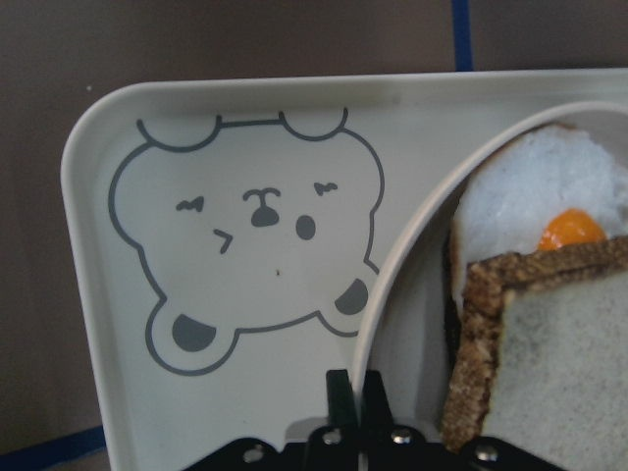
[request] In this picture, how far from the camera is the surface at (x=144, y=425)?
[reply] 178 millimetres.
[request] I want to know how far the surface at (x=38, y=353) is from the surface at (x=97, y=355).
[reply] 22 millimetres.
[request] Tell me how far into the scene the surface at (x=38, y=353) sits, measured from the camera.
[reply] 167 millimetres.
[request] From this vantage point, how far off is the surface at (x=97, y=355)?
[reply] 167 millimetres.
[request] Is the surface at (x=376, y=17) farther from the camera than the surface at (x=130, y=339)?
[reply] Yes.
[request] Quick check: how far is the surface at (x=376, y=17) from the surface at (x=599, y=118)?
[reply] 105 millimetres.
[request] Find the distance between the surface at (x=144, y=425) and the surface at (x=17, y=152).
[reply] 113 millimetres.
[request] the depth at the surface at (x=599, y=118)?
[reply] 189 millimetres.
